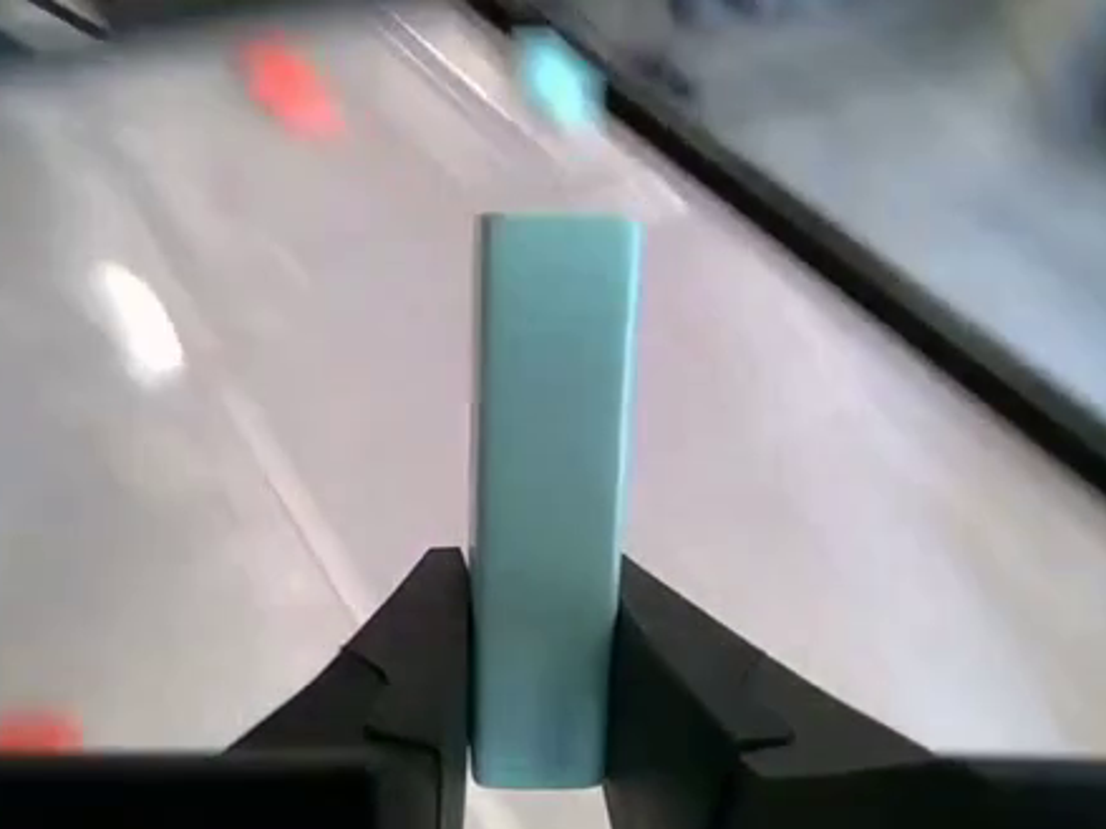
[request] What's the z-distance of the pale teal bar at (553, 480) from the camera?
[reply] About 8.1 cm
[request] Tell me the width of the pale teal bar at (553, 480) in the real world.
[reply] About 1.5 cm
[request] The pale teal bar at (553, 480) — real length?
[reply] About 5.8 cm
